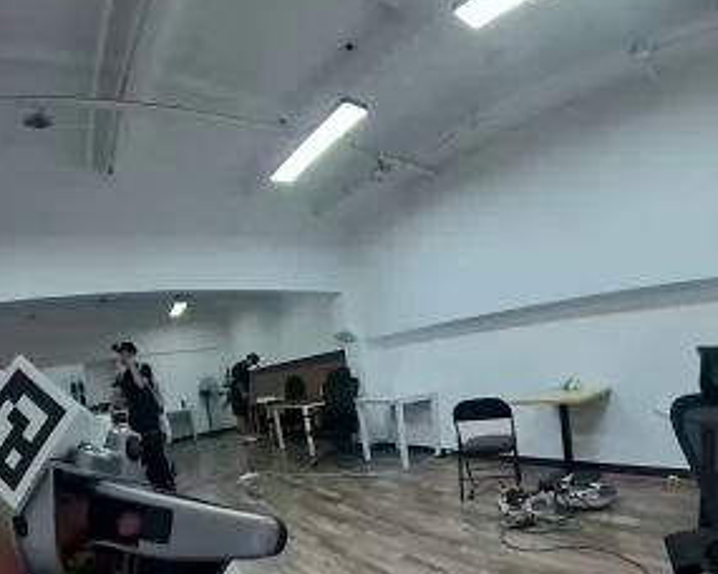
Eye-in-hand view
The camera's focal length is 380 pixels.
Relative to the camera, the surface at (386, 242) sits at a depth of 458 cm.
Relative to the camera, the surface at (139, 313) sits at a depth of 599 cm.
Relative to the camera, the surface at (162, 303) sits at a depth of 622 cm.
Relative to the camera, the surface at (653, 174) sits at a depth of 226 cm.
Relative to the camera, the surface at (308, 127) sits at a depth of 363 cm.
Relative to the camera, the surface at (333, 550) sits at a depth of 196 cm.
